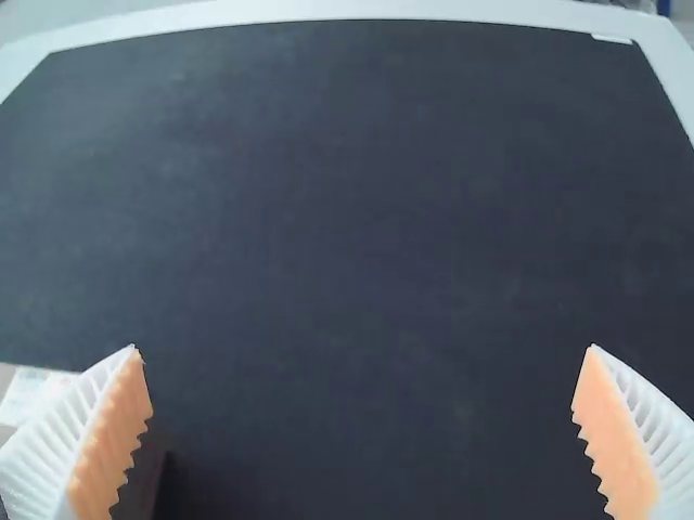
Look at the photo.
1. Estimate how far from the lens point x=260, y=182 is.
54.6 cm
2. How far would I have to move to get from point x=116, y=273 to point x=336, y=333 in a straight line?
20.6 cm
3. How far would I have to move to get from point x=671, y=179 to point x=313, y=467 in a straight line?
43.4 cm
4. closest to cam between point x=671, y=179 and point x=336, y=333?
point x=336, y=333
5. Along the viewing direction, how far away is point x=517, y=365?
39.0 cm
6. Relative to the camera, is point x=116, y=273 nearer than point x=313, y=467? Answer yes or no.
no
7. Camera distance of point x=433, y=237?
48.0 cm
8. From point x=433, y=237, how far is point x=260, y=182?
17.3 cm
